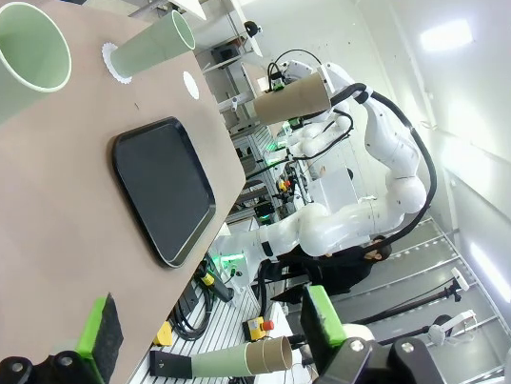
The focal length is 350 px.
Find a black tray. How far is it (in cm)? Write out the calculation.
Position in the image: (157, 167)
Opposite edges: (140, 128), (192, 245)
Apparent size = √((192 - 140)² + (245 - 128)²) = 128 px
Actual size ≈ 25.8 cm
Depth = focal length · actual size / apparent size = 350 · 25.8 / 128 = 70.5 cm
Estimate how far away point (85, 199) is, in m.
0.462
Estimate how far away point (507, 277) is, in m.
2.671
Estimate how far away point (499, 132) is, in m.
2.441
